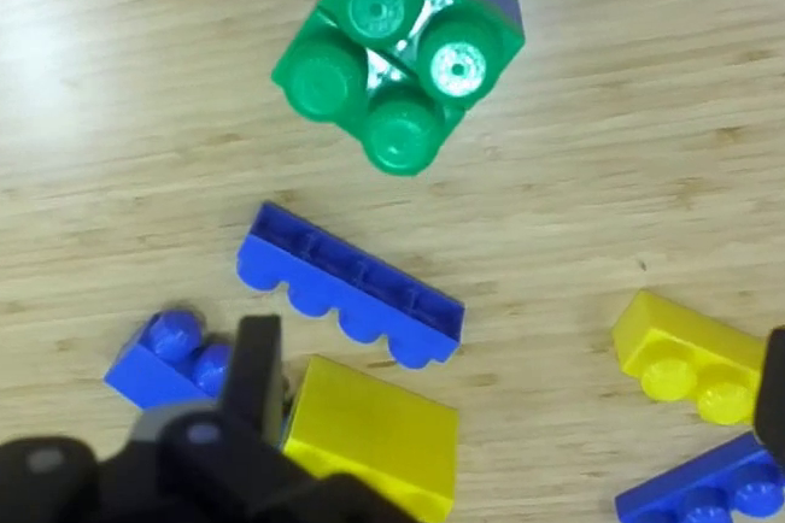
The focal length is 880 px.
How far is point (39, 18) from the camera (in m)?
0.45
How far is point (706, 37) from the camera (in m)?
0.42
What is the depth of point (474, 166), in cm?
46.1
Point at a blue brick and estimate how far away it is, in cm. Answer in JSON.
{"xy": [167, 370], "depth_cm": 50.4}
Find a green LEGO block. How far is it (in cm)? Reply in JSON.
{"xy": [402, 51], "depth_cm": 29.1}
